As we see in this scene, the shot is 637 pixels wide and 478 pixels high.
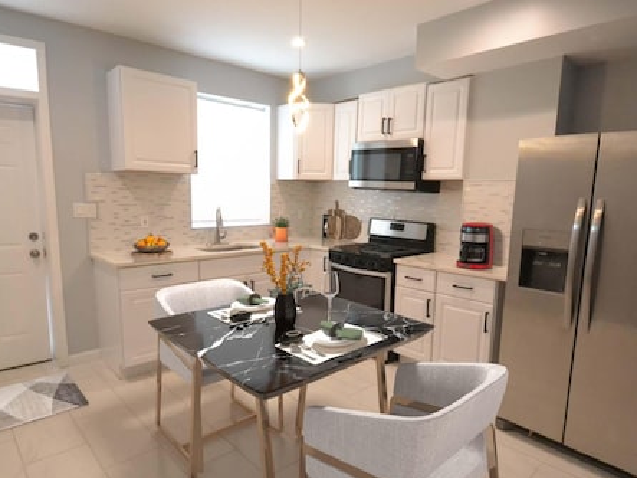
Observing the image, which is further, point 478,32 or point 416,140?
point 416,140

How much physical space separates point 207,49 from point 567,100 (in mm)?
2877

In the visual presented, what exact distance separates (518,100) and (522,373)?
183cm

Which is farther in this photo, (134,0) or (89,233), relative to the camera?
(89,233)

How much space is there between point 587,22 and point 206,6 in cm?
229

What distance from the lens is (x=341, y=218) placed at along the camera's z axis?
14.6 feet

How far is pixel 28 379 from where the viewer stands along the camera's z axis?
3117 mm

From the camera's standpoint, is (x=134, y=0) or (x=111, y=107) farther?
(x=111, y=107)

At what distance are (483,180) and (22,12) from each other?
352cm

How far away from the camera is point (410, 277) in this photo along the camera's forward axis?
10.5 ft

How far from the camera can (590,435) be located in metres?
2.14

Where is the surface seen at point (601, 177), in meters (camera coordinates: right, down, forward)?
(1.43, -0.31, 2.09)

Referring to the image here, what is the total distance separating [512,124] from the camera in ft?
9.63

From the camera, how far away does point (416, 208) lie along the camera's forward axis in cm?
384

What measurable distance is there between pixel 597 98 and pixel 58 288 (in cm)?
415

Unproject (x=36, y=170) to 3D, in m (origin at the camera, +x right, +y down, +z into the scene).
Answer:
(-2.12, -0.51, 3.27)

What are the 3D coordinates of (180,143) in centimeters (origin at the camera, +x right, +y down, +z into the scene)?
(-114, -78, 356)

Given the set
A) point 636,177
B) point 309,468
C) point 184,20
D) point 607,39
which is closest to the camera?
point 309,468

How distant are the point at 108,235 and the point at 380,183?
2.32 m

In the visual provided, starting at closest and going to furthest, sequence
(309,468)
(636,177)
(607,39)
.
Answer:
(309,468), (636,177), (607,39)

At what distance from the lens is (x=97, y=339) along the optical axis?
3.52 m

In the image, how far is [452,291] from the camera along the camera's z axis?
9.67ft

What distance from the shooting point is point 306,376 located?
1.43 m
